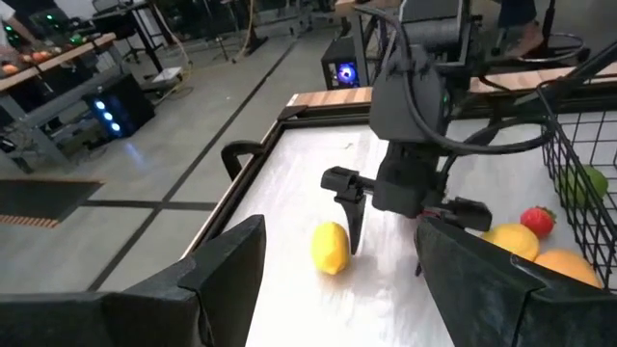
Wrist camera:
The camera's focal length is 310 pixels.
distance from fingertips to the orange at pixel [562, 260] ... 31.1 cm
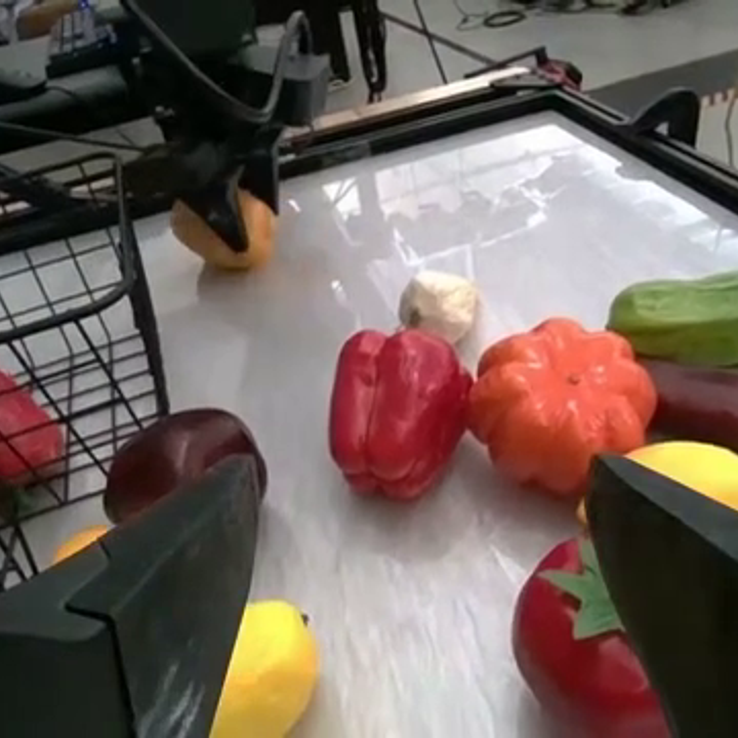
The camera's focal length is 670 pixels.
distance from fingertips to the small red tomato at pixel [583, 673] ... 12.7 cm
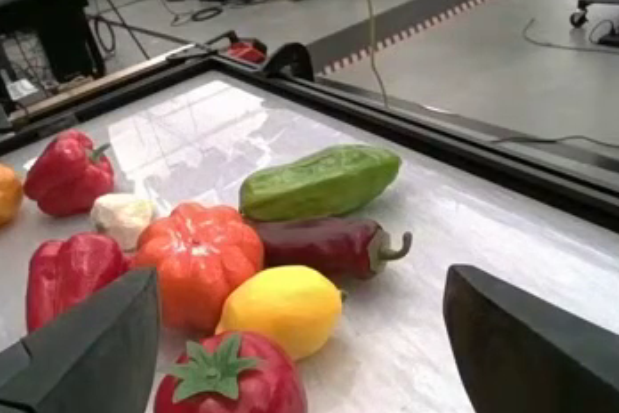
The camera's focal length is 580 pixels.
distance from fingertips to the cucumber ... 31.9 cm
